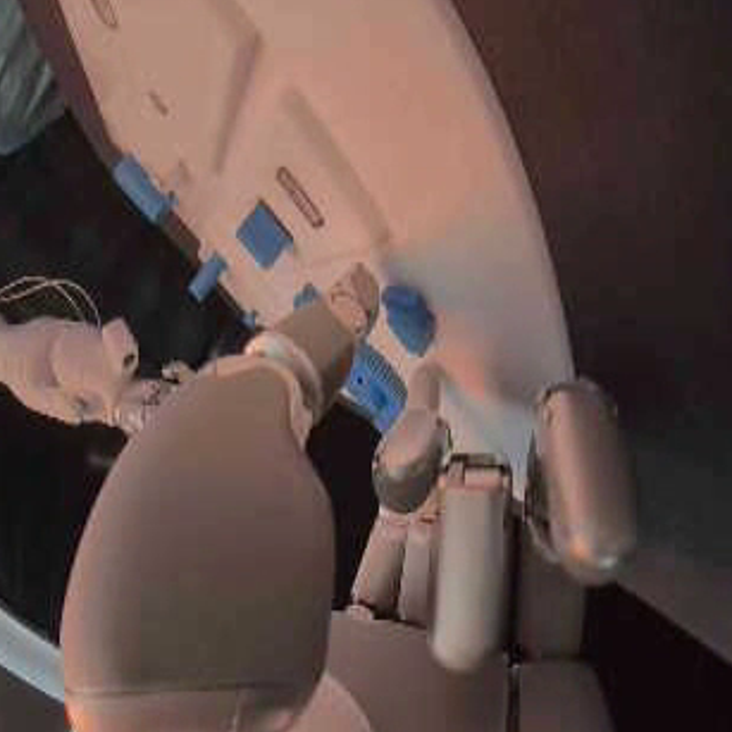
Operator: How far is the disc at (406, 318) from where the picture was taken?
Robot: Around 4.9 inches.
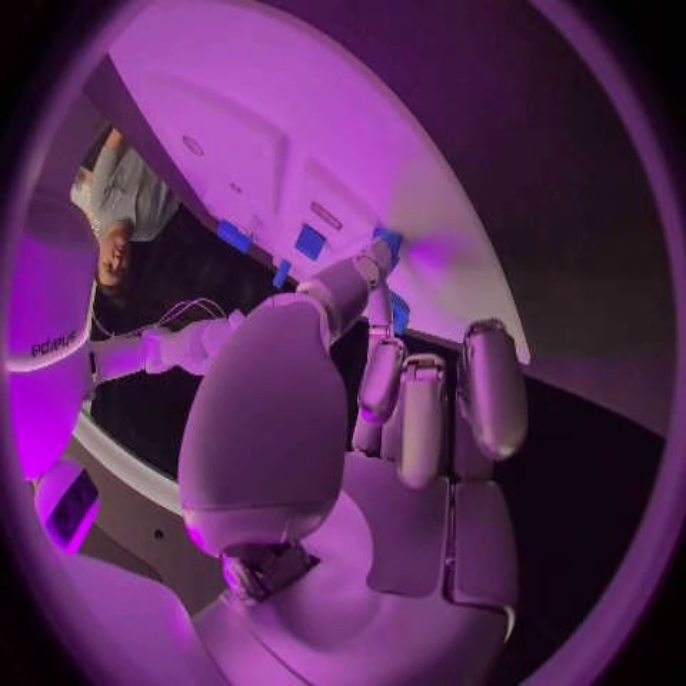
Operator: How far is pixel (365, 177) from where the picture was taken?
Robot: Around 3.2 inches.
